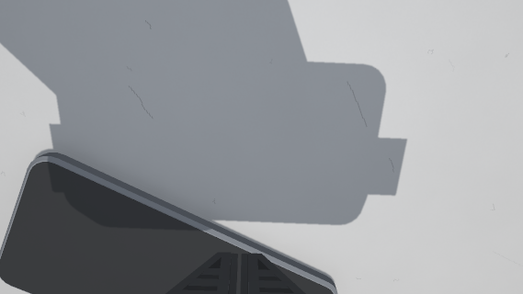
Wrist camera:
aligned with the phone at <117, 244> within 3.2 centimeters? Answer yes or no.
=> No.
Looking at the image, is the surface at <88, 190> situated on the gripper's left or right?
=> Left, as far as I can tell.
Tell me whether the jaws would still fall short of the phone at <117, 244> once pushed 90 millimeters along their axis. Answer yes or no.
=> No.
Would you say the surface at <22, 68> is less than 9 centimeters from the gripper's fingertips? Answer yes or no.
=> No.
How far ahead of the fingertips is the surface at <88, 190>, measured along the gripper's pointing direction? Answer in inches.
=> About 1.6 inches.
